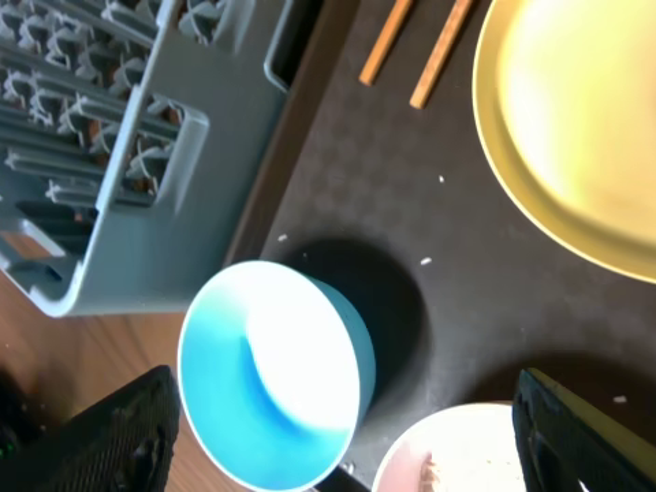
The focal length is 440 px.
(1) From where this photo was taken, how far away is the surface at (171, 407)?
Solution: approx. 94 mm
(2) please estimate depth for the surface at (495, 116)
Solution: approx. 212 mm
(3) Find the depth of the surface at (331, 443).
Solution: approx. 239 mm
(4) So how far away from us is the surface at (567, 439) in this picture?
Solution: approx. 72 mm
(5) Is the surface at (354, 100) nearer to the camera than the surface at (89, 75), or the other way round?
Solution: the surface at (354, 100)
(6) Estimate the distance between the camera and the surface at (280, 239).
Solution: approx. 285 mm
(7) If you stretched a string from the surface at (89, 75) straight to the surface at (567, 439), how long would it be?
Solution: approx. 432 mm
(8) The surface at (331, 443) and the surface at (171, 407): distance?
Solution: approx. 166 mm
